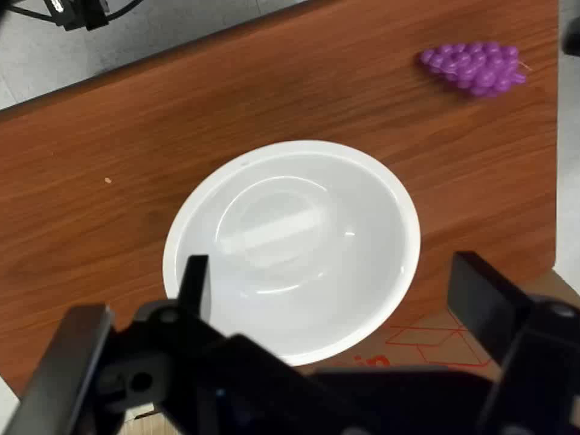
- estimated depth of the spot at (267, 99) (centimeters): 38.2
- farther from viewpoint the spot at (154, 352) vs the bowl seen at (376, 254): bowl seen at (376, 254)
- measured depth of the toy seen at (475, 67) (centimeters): 37.0
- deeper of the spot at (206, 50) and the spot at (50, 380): spot at (206, 50)
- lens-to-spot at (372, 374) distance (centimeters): 9.8
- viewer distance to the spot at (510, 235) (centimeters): 49.1
